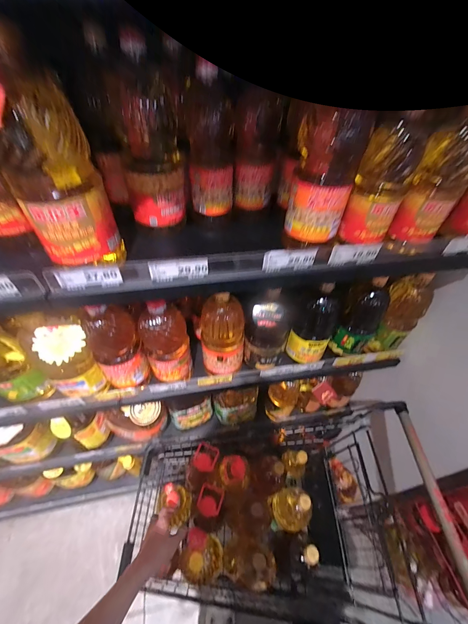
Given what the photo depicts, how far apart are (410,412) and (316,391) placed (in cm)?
26.7

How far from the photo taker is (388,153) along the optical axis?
37.9 centimetres

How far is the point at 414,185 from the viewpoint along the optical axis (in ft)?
1.39

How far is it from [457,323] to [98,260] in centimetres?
81.6

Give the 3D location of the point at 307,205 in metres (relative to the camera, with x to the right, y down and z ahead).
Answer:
(0.117, -0.170, 0.421)

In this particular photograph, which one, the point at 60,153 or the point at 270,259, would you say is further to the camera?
the point at 270,259

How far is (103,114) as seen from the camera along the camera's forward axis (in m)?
0.45

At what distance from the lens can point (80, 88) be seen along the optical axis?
0.41m

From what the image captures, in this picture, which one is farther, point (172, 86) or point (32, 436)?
point (32, 436)

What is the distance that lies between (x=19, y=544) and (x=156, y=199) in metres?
1.53

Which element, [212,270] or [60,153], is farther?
[212,270]

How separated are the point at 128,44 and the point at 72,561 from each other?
1.65 meters

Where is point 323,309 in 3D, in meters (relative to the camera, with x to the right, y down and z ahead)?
(0.204, -0.006, 0.603)

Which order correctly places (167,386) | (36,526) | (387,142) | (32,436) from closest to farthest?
(387,142)
(167,386)
(32,436)
(36,526)

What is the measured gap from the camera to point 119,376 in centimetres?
61.4

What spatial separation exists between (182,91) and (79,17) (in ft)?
0.50

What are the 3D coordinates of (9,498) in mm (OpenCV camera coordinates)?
(-891, 739, 1049)

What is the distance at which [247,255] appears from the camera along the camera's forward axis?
0.43m

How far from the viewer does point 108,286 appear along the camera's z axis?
0.42 meters

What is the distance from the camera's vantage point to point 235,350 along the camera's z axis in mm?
649

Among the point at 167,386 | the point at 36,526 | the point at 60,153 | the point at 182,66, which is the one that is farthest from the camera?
the point at 36,526

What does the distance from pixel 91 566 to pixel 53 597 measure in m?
0.14

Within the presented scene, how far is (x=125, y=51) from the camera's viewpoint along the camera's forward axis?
35.0cm
